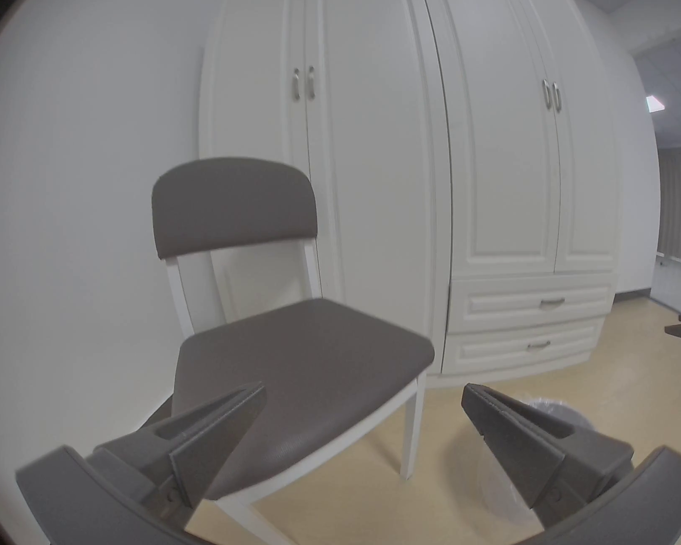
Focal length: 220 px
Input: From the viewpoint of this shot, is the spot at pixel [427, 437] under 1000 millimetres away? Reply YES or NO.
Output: YES
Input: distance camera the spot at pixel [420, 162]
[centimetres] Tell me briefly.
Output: The depth of the spot at pixel [420, 162] is 53.9 centimetres.
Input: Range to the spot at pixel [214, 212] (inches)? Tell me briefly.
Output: In this image, the depth of the spot at pixel [214, 212] is roughly 16.8 inches.
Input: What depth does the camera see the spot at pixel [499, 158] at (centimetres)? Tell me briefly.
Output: The depth of the spot at pixel [499, 158] is 49.1 centimetres.
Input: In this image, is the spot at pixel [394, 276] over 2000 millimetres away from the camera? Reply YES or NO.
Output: NO
